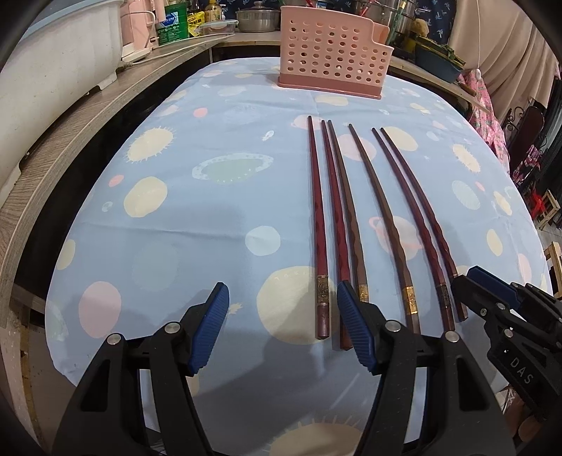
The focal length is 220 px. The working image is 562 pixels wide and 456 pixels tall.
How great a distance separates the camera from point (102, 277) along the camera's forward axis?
0.124 meters

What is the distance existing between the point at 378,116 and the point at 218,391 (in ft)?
1.149

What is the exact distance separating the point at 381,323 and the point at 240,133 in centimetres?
21.9

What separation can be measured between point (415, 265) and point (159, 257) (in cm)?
19.1

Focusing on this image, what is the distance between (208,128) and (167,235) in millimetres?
143

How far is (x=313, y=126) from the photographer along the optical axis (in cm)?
23.1

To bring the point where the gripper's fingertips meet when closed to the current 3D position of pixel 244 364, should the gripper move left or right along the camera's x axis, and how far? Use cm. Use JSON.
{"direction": "left", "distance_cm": 2.1}

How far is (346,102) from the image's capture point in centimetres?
27.3

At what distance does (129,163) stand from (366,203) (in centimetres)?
25.0

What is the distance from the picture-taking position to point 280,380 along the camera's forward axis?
101mm

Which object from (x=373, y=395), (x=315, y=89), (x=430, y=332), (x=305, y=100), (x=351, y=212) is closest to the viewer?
(x=373, y=395)

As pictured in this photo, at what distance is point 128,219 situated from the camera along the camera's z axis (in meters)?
0.154

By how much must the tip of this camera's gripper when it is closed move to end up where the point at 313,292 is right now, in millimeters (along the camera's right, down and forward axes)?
(20, 6, 1)

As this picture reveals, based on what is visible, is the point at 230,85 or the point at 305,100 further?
the point at 230,85

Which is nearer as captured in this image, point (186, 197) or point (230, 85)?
point (186, 197)

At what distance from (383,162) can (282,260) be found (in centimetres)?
15.2

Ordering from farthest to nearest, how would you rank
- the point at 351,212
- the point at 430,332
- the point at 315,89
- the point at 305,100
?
the point at 315,89
the point at 305,100
the point at 351,212
the point at 430,332

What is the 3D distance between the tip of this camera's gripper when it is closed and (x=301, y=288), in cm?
1.3

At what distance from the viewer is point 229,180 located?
17.9cm

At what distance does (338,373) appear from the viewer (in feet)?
0.337

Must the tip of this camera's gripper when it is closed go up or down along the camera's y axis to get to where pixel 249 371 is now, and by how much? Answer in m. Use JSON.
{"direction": "down", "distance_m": 0.048}

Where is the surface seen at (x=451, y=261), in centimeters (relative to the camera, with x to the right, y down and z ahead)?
(14.4, 2.9, 14.1)

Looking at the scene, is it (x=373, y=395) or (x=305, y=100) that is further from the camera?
(x=305, y=100)

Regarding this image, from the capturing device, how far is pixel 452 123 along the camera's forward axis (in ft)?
0.997

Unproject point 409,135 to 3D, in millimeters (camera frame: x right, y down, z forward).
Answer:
(176, -128, 242)

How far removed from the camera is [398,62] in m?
0.496

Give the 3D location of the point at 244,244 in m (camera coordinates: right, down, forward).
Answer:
(-0.026, 0.012, 0.148)
